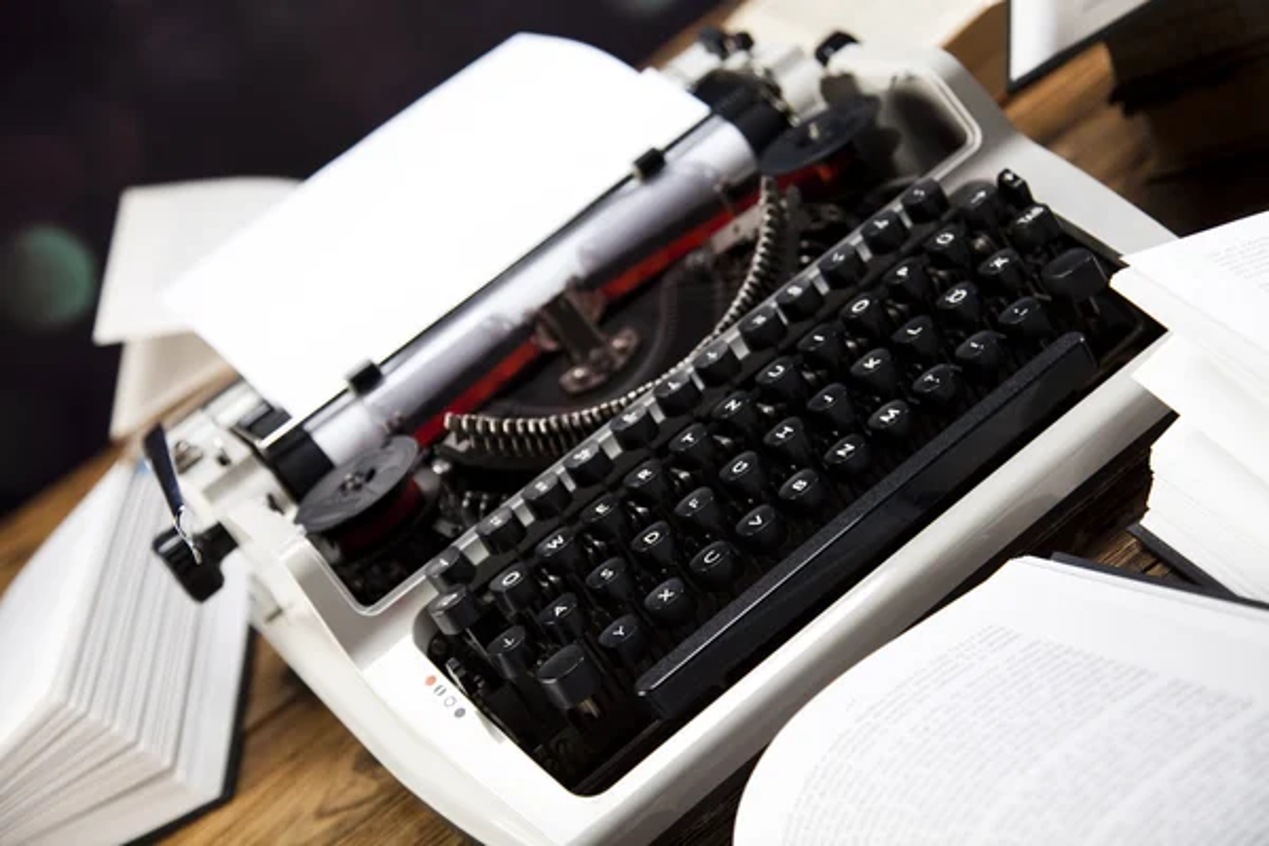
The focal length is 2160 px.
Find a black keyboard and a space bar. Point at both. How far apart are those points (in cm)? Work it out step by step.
Black keyboard: at (775, 470), depth: about 63.8 cm
Space bar: at (868, 527), depth: about 60.8 cm
Offset across the image: about 2.9 cm
Depth offset = 63.8 - 60.8 = 3.0 cm
Total distance = sqrt(offset across the image^2 + depth offset^2) = sqrt(2.9^2 + 3.0^2) = 4.2 cm
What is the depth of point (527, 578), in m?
0.62
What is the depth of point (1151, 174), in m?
0.74
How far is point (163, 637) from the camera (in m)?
0.76
